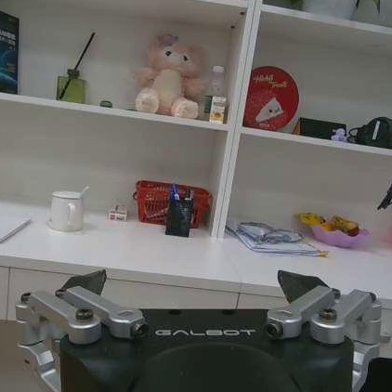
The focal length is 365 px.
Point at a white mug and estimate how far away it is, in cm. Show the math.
Pixel: (66, 210)
Edges: (64, 231), (69, 192)
Apparent span = sqrt((69 - 64)^2 + (231 - 192)^2) = 39 px
Actual span: about 10.7 cm
Depth = focal length * actual span / apparent span = 365 * 10.7 / 39 = 100.1 cm
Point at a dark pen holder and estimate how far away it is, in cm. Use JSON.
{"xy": [179, 215], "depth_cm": 107.8}
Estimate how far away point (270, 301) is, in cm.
80.2
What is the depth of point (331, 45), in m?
1.230
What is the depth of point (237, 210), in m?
1.365
